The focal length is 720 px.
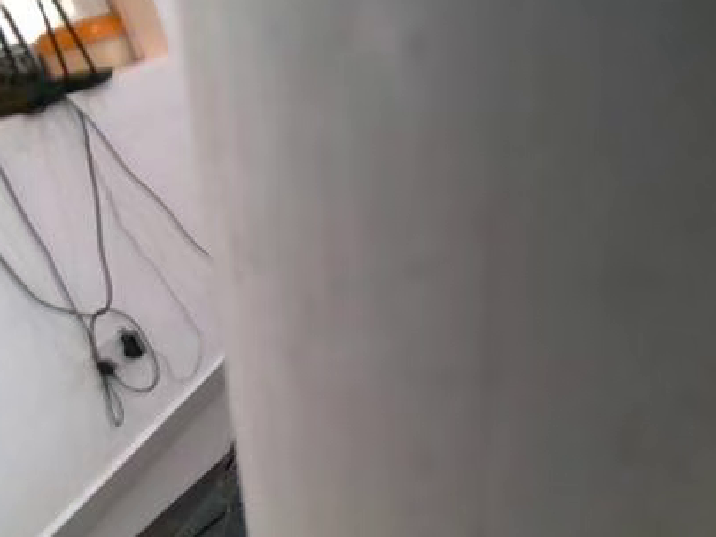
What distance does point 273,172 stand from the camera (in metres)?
0.050

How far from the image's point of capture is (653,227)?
1.66 inches

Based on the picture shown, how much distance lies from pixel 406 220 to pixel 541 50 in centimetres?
1.3

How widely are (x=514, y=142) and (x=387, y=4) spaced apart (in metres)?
0.011

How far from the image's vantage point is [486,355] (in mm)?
46

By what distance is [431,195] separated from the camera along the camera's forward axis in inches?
1.76

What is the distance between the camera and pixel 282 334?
5.4 cm

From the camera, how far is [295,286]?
0.169ft

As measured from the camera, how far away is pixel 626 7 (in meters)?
0.040

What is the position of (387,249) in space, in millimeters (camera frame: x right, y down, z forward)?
(2, -1, 46)

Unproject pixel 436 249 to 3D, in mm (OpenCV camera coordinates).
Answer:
(5, -1, 45)

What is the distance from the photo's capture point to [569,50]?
1.61 inches

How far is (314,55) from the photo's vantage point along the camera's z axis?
0.046m

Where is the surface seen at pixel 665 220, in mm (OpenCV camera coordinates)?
(18, -3, 42)
